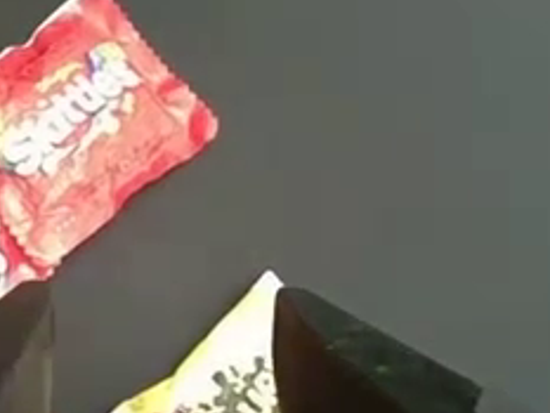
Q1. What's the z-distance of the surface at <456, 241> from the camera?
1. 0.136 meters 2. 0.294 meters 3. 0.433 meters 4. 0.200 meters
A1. 2

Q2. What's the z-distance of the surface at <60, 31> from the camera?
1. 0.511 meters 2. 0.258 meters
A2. 2

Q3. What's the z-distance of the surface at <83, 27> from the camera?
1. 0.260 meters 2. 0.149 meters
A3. 1

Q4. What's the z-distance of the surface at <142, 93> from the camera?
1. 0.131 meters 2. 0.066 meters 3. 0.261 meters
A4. 3

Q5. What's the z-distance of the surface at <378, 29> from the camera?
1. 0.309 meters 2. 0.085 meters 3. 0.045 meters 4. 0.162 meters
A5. 1

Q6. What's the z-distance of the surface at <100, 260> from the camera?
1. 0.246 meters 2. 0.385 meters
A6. 1

